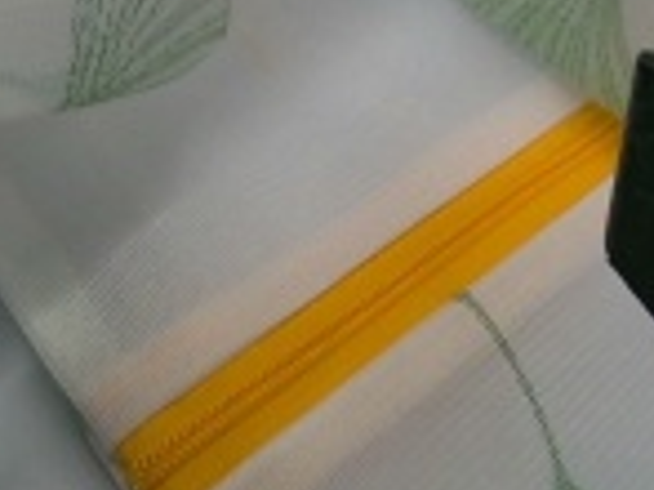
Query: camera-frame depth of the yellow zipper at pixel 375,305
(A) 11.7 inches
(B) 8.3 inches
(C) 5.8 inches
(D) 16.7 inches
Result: C
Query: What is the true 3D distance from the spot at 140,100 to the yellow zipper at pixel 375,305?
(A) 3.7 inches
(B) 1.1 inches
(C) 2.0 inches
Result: C
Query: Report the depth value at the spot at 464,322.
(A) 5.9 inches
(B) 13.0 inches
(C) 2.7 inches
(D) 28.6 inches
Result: A
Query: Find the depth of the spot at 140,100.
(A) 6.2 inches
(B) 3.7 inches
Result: A
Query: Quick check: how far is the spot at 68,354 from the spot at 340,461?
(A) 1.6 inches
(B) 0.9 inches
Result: A
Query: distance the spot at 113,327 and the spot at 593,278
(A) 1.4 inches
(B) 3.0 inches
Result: B
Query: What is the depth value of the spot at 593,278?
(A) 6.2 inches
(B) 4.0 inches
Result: A
